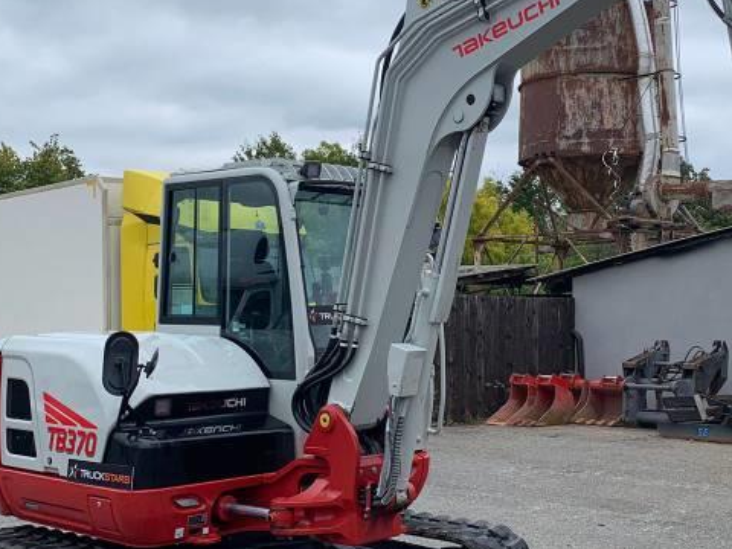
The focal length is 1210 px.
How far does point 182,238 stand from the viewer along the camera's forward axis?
687 cm

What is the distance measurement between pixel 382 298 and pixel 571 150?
60.8 ft

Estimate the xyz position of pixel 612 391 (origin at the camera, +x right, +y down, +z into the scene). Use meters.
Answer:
(3.81, 1.80, 18.58)

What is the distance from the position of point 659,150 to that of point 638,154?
0.75 meters

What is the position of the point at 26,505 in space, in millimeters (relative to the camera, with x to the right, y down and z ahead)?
(-1844, 1258, 6760)

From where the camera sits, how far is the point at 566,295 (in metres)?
21.2

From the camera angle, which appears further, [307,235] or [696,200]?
[696,200]

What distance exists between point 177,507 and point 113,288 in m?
9.89

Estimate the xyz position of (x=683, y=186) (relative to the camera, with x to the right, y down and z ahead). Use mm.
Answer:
(6456, -1780, 24228)

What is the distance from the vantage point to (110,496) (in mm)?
5947

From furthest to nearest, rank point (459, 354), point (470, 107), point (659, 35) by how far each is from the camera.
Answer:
point (659, 35) > point (459, 354) > point (470, 107)

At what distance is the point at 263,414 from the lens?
6.36m

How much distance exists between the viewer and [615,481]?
1253 centimetres

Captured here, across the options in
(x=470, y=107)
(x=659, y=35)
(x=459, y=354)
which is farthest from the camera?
(x=659, y=35)

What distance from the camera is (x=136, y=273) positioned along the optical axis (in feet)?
50.4

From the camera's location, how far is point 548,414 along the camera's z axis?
18.7 metres

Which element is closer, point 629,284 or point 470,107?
point 470,107

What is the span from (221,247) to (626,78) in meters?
18.3

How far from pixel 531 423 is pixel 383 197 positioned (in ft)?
43.6

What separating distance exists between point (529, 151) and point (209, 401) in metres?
19.1

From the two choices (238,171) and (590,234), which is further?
(590,234)

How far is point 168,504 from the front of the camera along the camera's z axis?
588cm

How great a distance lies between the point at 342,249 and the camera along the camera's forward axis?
254 inches
